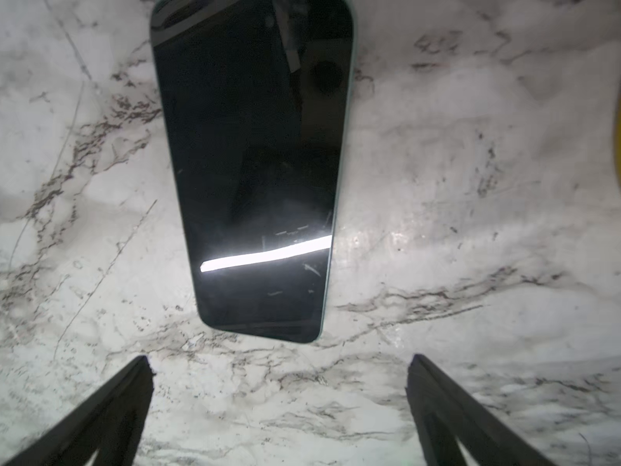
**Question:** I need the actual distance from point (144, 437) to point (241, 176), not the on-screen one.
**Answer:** 10 in.

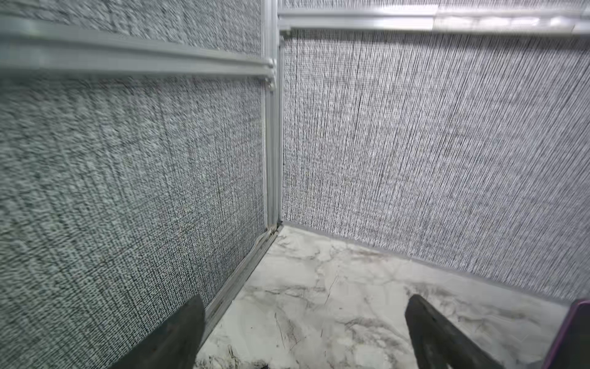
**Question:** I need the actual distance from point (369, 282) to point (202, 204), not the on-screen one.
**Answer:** 15 in.

